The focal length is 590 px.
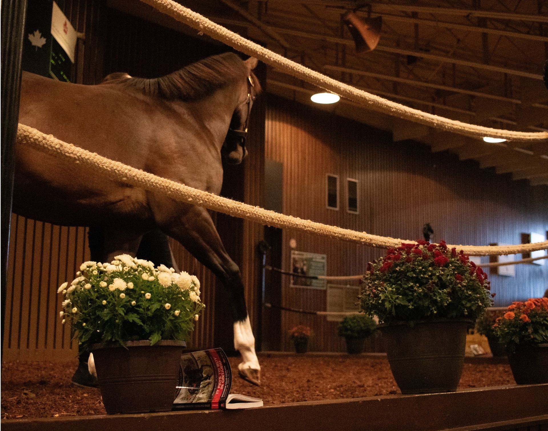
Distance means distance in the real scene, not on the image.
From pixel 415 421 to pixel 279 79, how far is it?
8.45m

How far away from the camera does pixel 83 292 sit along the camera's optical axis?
125cm

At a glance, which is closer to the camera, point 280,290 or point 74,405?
point 74,405

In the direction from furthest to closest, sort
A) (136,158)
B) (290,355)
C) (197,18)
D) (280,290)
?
(280,290)
(290,355)
(136,158)
(197,18)

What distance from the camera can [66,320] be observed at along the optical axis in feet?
4.41

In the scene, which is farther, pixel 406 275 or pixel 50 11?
pixel 50 11

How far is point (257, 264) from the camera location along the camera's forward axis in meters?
7.35

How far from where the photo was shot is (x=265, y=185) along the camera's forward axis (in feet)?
29.1

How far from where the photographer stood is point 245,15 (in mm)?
6910

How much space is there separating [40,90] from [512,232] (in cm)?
1383

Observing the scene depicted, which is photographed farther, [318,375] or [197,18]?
[318,375]

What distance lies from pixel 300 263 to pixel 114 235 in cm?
763

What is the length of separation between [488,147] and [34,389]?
1117cm

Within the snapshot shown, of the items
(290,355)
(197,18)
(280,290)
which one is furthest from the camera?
(280,290)

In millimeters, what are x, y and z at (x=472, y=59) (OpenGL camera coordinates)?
(2887, 2267, -8664)

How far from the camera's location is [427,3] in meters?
6.59

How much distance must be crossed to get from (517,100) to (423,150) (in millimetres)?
3577

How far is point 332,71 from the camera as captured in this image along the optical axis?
903 centimetres

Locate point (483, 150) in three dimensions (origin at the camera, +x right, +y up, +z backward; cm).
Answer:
(433, 134, -1231)

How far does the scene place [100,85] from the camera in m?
2.41

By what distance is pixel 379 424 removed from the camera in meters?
1.52

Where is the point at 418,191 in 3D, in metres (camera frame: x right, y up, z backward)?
(2.97, 0.49, -12.21)

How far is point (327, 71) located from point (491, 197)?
668 centimetres
